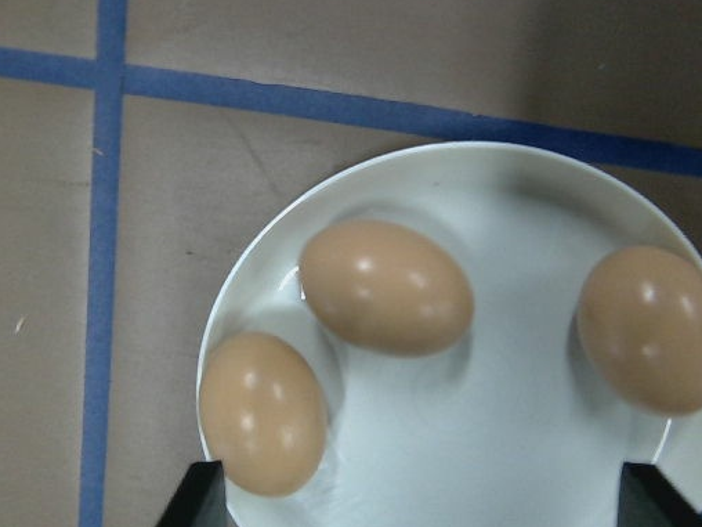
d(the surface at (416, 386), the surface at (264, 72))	12.1 centimeters
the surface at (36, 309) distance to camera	23.9 centimeters
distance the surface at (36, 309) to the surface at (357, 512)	14.3 centimeters
